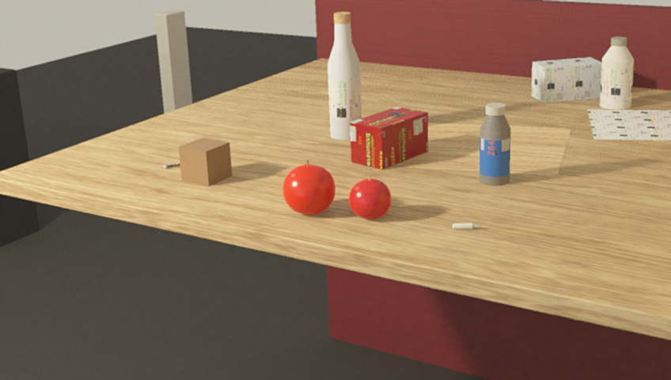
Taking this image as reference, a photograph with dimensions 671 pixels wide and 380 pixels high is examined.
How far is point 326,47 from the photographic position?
256.4 centimetres

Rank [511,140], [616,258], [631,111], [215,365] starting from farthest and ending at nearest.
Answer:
[215,365]
[631,111]
[511,140]
[616,258]

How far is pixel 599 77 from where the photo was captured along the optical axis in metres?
2.071

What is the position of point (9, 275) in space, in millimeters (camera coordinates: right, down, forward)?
(-1097, 289, 3358)

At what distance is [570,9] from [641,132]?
459 mm

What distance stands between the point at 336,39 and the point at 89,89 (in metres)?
4.409

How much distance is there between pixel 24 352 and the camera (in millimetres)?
2835

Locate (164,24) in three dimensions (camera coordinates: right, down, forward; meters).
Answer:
(-0.729, -0.705, 4.271)

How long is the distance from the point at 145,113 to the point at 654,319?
4.469 m

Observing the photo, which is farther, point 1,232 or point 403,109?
point 1,232

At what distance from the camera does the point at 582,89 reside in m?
2.072

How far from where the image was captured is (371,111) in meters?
2.058

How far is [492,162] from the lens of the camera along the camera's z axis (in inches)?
62.08

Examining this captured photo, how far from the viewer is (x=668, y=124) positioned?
1.881 meters

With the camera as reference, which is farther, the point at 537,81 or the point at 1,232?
the point at 1,232

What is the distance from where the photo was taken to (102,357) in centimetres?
279.1

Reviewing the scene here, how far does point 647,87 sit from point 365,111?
2.029 ft

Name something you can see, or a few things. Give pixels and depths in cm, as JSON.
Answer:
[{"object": "box", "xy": [566, 80], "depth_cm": 205.9}, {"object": "bottle", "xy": [343, 80], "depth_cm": 183.0}]
